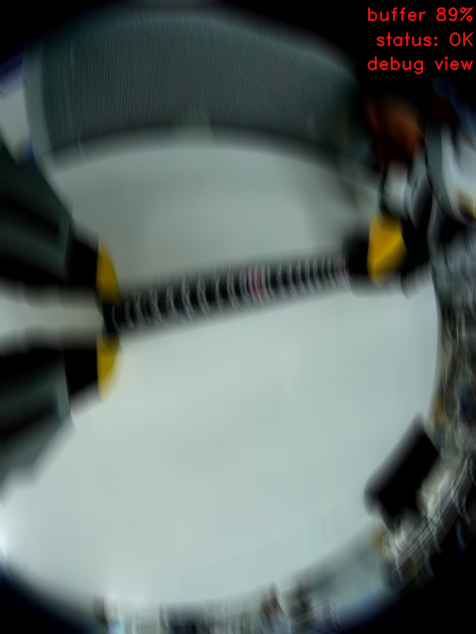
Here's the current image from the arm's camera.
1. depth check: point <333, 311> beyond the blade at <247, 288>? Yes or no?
yes
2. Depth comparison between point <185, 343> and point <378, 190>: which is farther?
point <378, 190>
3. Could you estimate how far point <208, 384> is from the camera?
14.3 centimeters
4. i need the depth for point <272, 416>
15.9 centimeters
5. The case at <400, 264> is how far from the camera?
14.1 centimeters
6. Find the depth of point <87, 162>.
11.4 centimeters
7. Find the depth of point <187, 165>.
14.1 centimeters
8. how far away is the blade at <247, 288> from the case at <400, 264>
15.4 centimeters
